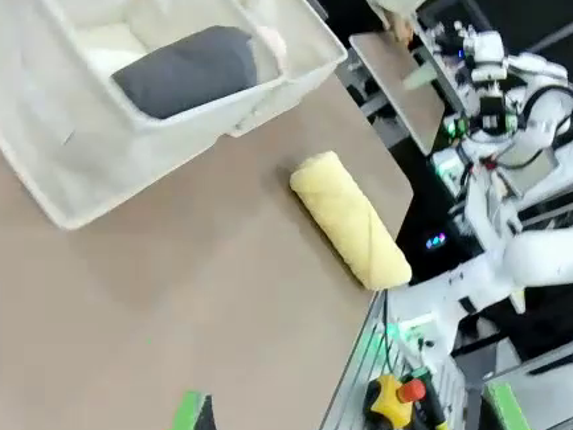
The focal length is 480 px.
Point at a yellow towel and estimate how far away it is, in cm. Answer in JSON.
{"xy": [344, 218], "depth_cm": 67.3}
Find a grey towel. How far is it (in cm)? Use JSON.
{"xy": [189, 66], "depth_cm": 36.4}
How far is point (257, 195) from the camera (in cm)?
60.7
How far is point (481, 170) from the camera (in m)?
2.943
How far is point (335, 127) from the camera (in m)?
0.932
